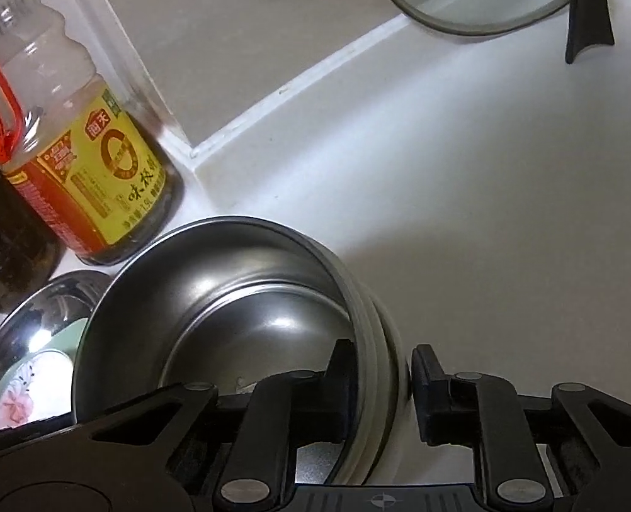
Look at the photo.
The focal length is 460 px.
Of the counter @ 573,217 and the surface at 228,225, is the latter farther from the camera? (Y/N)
N

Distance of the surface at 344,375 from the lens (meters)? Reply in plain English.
The camera is separated from the surface at 344,375 by 0.107 meters.

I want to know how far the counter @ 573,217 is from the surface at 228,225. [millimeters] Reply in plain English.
Measured point to point, the counter @ 573,217 and the surface at 228,225 are 196 millimeters apart.

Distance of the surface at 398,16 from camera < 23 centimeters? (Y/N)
N

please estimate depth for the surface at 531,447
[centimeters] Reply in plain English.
The range from the camera to the surface at 531,447 is 6.5 centimeters.

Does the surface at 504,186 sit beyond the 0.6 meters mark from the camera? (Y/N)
N

